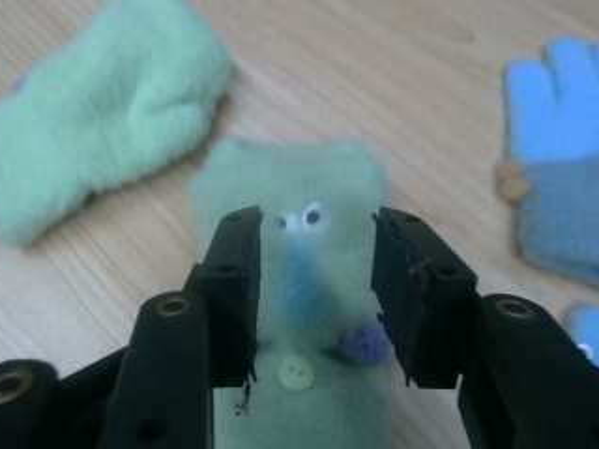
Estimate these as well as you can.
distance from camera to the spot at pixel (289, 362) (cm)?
10.7 centimeters
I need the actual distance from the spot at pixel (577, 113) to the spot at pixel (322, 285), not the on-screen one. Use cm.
15.0 centimeters
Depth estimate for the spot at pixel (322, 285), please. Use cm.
11.3 centimeters
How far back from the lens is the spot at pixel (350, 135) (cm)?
18.0 centimeters
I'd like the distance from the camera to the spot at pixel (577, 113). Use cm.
18.3 centimeters
